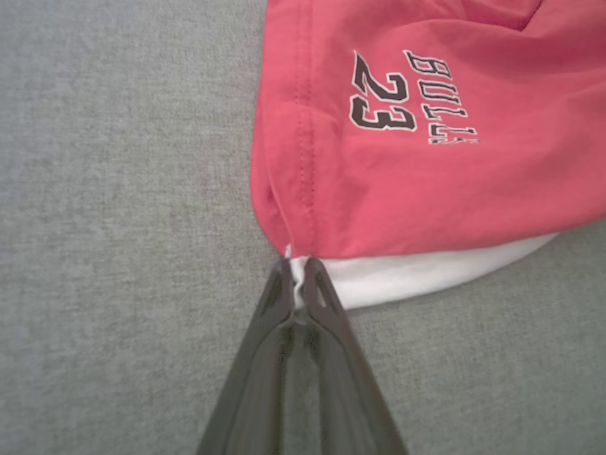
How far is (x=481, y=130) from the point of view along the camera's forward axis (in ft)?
0.466

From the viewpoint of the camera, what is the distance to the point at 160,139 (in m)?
0.104

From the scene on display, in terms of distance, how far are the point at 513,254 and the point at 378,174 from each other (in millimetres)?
67

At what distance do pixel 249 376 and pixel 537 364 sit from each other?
11.8 centimetres

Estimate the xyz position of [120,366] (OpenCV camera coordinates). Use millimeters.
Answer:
(-48, 36, 77)

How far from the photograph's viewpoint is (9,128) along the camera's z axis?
0.301ft

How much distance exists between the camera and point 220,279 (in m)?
0.092

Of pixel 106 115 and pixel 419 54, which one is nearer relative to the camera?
pixel 106 115

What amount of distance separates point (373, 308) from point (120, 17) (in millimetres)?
151

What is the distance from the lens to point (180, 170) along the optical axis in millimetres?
102

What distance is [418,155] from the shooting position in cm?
12.0

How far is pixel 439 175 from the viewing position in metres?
0.117

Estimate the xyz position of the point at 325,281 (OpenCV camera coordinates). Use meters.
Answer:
(0.007, 0.016, 0.089)

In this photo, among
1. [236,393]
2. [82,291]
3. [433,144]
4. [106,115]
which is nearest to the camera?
[236,393]

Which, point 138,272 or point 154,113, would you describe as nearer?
point 138,272

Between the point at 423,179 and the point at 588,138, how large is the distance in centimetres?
8.6

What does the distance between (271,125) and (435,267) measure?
7.9 cm

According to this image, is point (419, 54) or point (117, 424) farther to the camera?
point (419, 54)

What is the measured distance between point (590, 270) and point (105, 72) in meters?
0.223

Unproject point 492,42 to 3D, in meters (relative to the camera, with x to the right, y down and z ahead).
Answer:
(0.096, -0.094, 0.157)

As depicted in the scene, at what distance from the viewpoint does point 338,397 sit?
0.060 metres

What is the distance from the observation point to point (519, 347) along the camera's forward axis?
116mm

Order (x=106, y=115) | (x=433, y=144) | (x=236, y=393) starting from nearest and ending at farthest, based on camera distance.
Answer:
1. (x=236, y=393)
2. (x=106, y=115)
3. (x=433, y=144)
